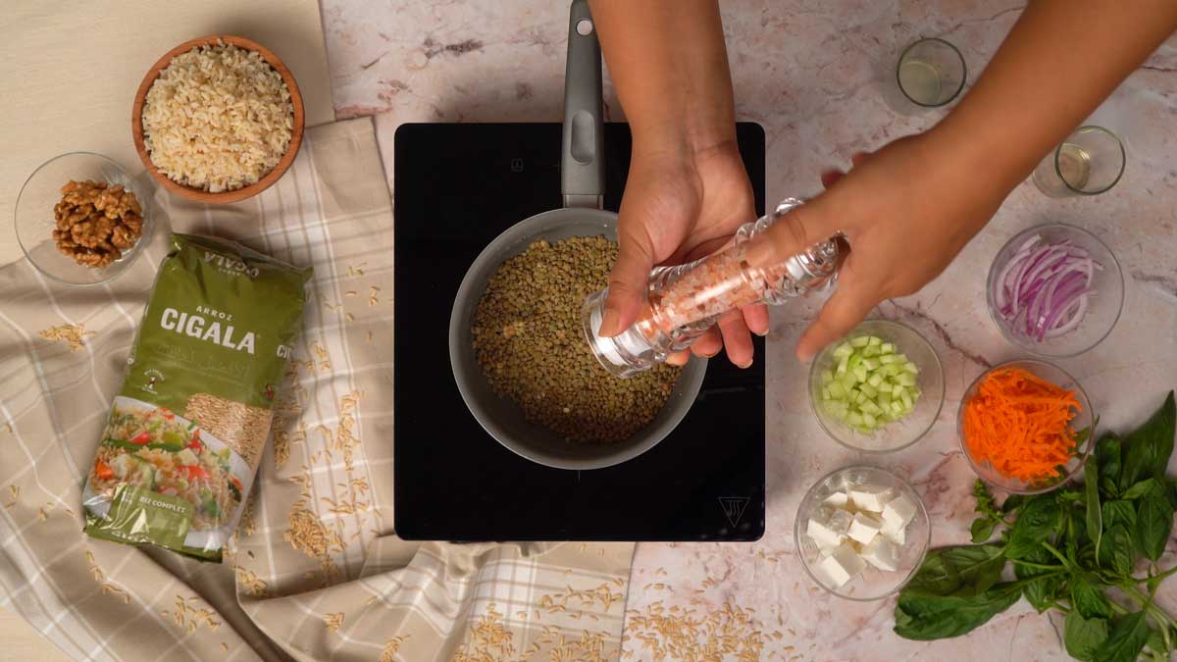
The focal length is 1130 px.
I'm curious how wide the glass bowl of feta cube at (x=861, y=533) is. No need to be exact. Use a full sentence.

The glass bowl of feta cube at (x=861, y=533) is roughly 9 cm across.

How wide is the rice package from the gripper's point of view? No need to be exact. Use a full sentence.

The width across the rice package works out to 10 cm.

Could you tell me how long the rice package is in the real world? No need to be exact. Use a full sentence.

In the real world, the longest dimension of the rice package is about 22 cm.

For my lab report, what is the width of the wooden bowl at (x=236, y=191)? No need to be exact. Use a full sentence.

The real width of the wooden bowl at (x=236, y=191) is roughly 12 cm.

